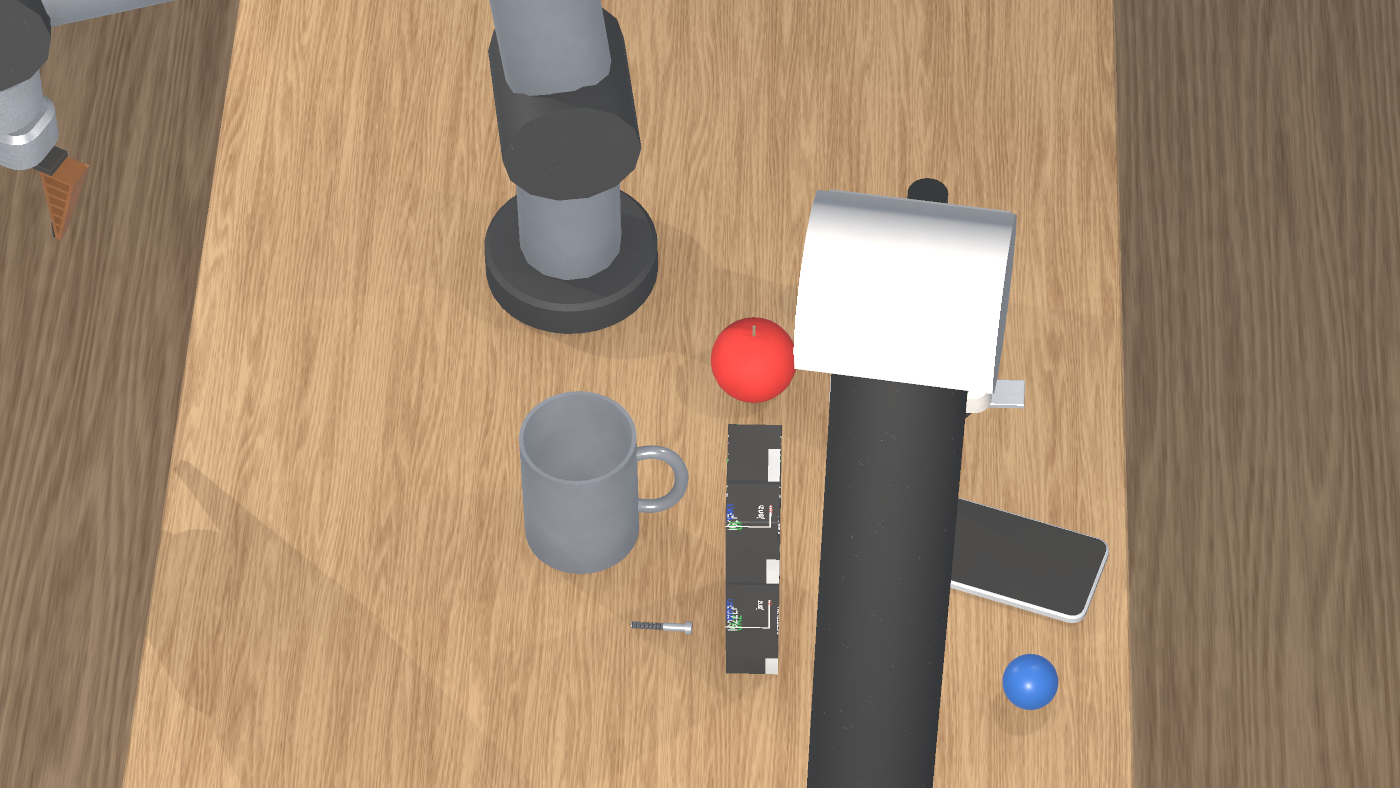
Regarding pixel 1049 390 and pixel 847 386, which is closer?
pixel 847 386

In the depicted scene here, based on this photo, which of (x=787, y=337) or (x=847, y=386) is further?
(x=787, y=337)

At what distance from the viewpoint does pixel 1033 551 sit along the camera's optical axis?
3079 millimetres

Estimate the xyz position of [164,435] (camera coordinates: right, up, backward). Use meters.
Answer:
(-0.502, -0.039, -3.958)

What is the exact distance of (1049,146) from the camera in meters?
3.333

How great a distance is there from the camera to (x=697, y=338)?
3215 mm

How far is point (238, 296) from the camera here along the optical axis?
3243 millimetres

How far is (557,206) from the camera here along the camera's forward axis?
314.0 centimetres

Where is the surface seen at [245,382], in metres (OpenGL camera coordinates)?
(-0.344, 0.009, -3.191)

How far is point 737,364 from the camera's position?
313.4 cm

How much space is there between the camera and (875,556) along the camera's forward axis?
2.376 metres

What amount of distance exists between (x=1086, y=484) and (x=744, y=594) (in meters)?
0.321

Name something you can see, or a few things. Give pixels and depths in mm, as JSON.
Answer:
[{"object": "ball", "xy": [1030, 681], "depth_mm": 2974}, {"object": "mug", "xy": [586, 481], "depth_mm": 2995}]

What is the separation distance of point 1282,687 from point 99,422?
112.8 cm

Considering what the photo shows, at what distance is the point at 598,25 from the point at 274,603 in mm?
481

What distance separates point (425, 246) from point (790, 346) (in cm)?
31.7

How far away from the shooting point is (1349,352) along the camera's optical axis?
4010mm

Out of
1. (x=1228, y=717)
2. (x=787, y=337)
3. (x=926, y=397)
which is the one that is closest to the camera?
(x=926, y=397)
